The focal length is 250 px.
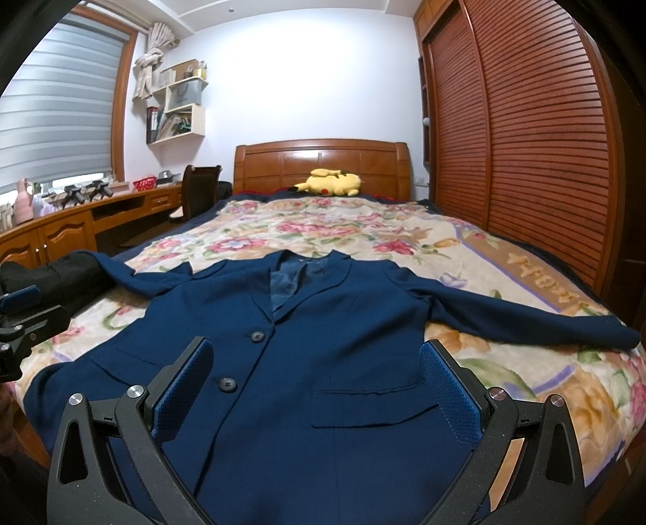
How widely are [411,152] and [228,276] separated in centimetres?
197.5

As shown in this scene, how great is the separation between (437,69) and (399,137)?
0.73 m

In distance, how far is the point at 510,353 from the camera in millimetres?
255

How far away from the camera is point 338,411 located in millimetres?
198

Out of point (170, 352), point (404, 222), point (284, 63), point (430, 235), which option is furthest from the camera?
point (284, 63)

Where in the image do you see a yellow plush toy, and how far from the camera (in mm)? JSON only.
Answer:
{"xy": [331, 183], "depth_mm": 1691}

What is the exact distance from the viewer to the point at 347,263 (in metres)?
0.54

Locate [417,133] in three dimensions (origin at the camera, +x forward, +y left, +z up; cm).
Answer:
(178.9, -87.4, 115.7)

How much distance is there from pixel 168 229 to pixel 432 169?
1.85 m

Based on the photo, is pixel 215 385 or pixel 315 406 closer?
pixel 315 406

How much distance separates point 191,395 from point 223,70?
259.5 cm

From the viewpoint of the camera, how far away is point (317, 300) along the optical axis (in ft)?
1.34

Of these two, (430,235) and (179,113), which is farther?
(179,113)

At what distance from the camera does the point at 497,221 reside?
0.85 meters

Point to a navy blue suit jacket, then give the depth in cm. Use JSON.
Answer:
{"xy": [315, 323], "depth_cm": 35.9}

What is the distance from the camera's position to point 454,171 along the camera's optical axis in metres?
1.24

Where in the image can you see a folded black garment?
(52, 279)

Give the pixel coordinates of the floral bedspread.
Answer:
[363, 226]

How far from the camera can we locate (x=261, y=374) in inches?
9.93

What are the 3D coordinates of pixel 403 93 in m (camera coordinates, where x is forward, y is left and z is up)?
(1.666, -0.751, 1.507)

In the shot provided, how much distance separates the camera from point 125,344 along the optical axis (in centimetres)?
26.8
